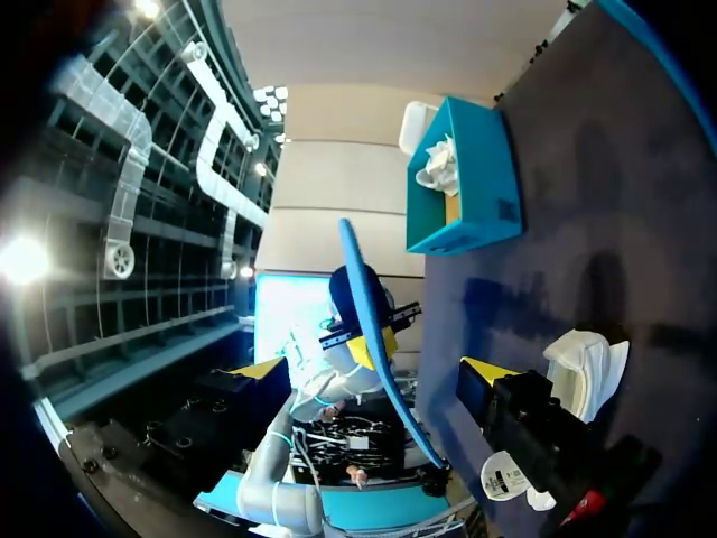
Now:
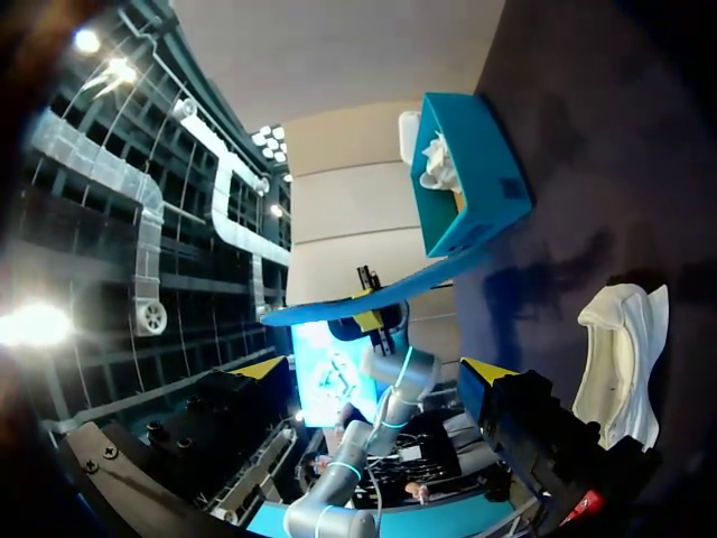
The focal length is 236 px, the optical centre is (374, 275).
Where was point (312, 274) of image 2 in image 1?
[287, 240]
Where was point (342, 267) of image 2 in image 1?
[319, 239]
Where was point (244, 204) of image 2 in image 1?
[230, 157]
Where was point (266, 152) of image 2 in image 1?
[263, 109]
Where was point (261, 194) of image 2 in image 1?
[249, 150]
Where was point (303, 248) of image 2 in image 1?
[282, 212]
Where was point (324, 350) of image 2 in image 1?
[285, 318]
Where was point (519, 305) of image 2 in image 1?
[486, 317]
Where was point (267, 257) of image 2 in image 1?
[242, 214]
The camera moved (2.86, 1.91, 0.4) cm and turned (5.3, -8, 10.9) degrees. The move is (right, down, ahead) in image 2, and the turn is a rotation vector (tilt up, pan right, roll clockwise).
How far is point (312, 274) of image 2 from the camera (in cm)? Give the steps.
In image 1: (287, 240)
Lens distortion: small
Without the rotation = (287, 240) rotated by (-5.3, 8, -10.9) degrees = (320, 276)
Parallax in x = 320 - 312 = 8 px, too small to triangulate
Estimated depth ≈ 210.7 cm
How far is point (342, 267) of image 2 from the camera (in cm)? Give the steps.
In image 1: (319, 239)
Lens distortion: small
Without the rotation = (319, 239) rotated by (-5.3, 8, -10.9) degrees = (349, 269)
Parallax in x = 349 - 342 = 7 px, too small to triangulate
Estimated depth ≈ 212.2 cm
